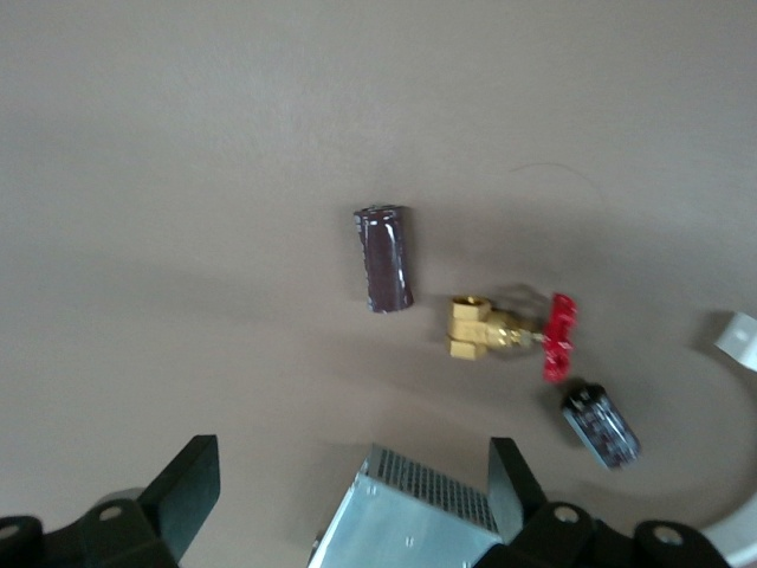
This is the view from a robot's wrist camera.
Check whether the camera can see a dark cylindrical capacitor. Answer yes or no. yes
